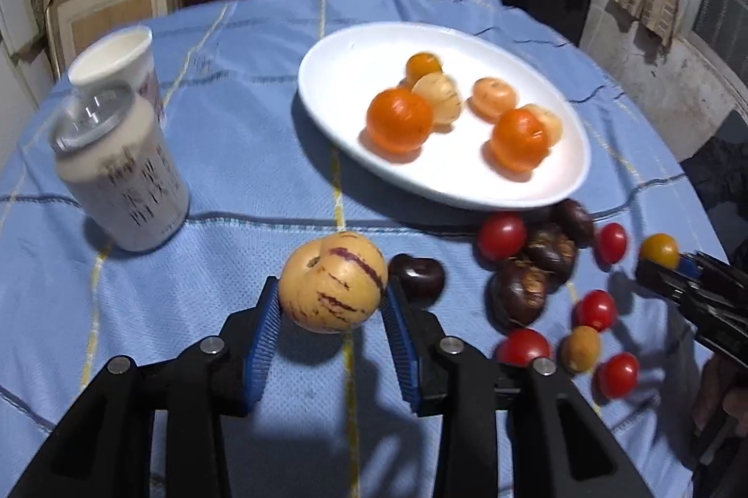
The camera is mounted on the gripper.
As far as I can tell, the can @ (113, 160) is 4.7 inches from the camera.
As far as I can tell, the round white plate is 11.2 inches from the camera.
As far as I can tell, the cup is 7.4 inches from the camera.
As far as I can tell, the orange @ (400, 118) is 7.4 inches from the camera.
The width of the orange @ (400, 118) is 1.7 inches.
